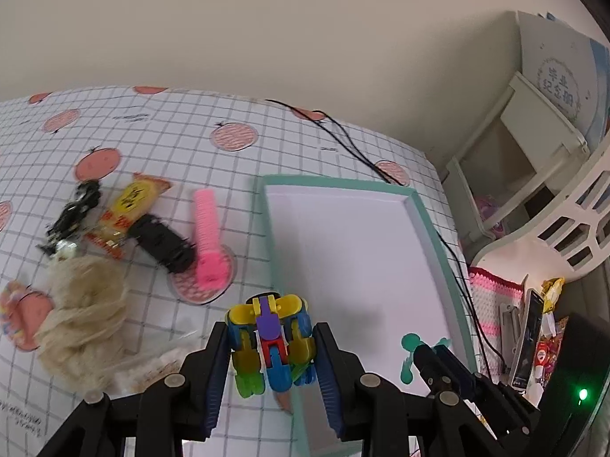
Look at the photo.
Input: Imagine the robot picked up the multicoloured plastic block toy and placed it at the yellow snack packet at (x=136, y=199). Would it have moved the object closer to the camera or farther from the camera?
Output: farther
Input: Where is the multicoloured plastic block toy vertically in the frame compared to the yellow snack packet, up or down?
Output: down
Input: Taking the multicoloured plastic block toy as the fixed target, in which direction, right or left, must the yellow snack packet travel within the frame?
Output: right
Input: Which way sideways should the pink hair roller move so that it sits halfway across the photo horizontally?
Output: right
